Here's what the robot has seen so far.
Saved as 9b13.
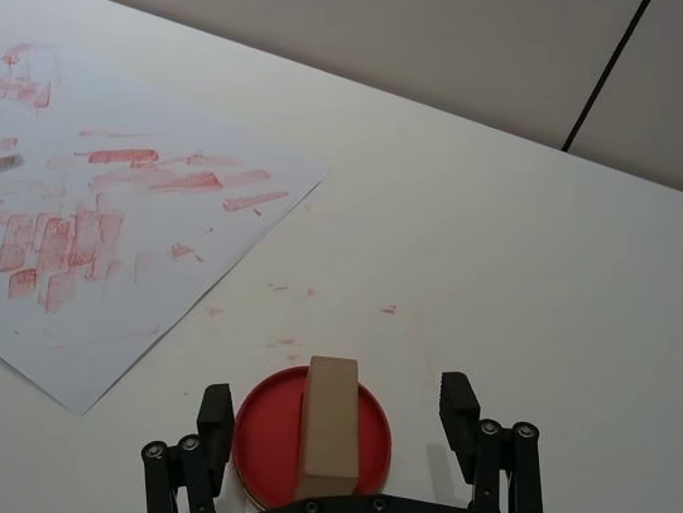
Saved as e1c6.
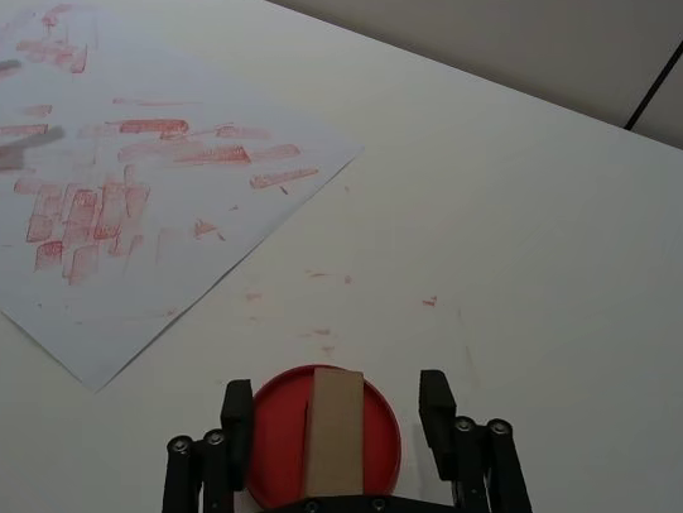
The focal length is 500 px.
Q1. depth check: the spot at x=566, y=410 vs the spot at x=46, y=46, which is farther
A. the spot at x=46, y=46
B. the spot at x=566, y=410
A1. A

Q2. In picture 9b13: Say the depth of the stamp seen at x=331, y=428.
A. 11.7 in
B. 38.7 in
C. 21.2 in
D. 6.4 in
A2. D

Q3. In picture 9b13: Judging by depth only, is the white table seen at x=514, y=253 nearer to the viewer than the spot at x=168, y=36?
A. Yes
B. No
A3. A

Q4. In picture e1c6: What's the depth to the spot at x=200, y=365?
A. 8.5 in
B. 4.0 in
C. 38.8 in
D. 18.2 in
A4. A

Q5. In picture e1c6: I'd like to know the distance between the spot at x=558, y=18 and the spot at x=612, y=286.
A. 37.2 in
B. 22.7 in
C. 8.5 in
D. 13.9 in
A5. C

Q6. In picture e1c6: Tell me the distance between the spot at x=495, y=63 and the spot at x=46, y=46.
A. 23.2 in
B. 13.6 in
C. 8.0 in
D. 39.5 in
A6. B

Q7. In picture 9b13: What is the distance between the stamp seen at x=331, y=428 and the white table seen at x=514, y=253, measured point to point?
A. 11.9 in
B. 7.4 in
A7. B

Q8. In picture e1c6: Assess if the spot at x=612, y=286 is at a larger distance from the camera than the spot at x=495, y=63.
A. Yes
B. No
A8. B

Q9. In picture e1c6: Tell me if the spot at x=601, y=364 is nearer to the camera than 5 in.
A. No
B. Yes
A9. A

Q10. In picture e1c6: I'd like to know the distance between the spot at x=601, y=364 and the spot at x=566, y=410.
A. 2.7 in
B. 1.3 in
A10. B

